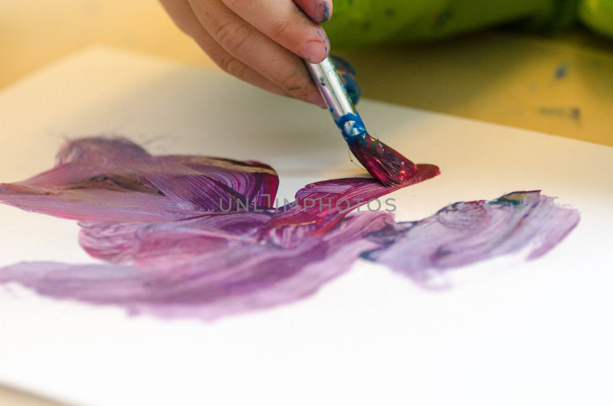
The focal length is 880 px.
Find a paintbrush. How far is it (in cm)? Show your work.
Position in the image: (356, 129)
Endpoints: (307, 61), (399, 183)
Apparent span = √((399 - 307)² + (183 - 61)²) = 153 px
True span ≈ 4.8 cm
Depth = focal length · true span / apparent span = 880 · 4.8 / 153 = 27.6 cm
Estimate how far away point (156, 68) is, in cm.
36.3
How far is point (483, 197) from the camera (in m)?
0.264
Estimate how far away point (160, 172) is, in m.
0.291
